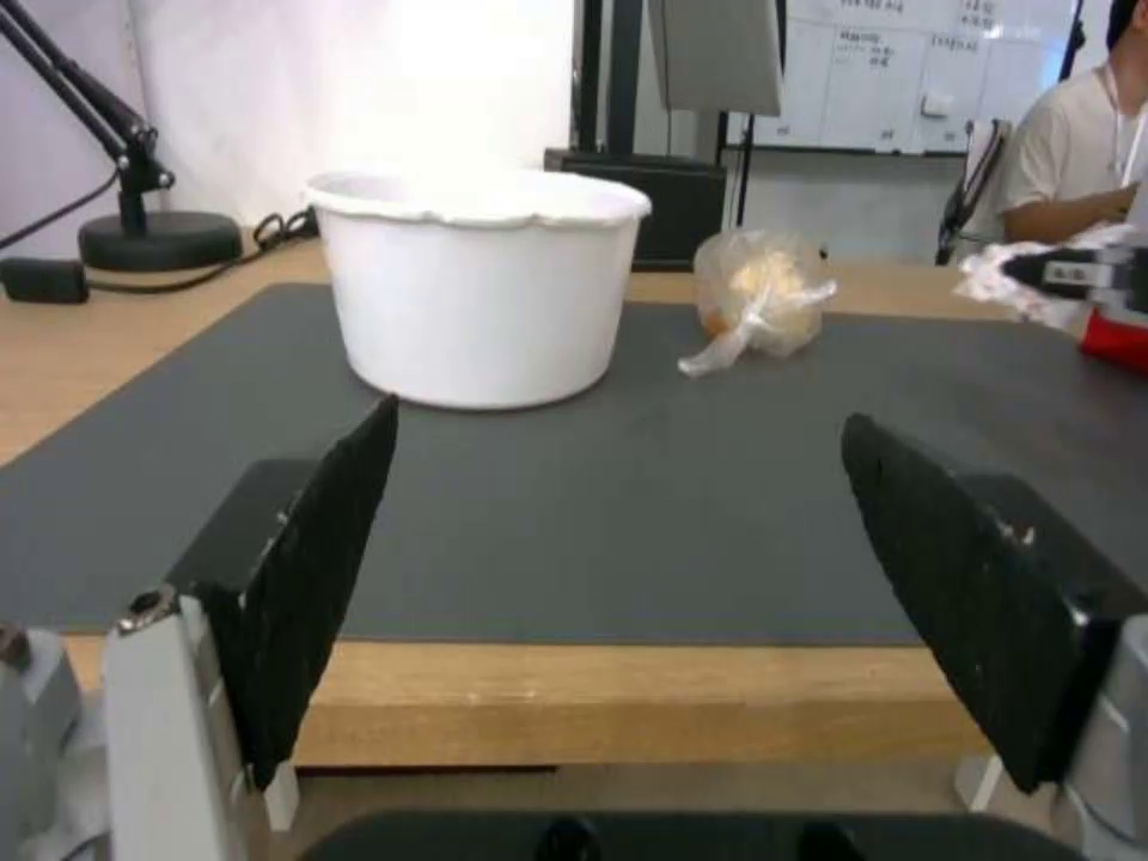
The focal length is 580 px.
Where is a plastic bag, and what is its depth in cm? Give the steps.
Pixel: (763, 297)
Opposite edges: (697, 299), (820, 317)
Span in the image = sqrt((820 - 697)^2 + (317 - 299)^2) = 124 px
True span: about 9.4 cm
Depth = focal length * true span / span in the image = 580 * 9.4 / 124 = 44.0 cm
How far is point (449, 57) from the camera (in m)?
0.73
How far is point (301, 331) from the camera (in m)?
0.43
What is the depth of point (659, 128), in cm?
276.7
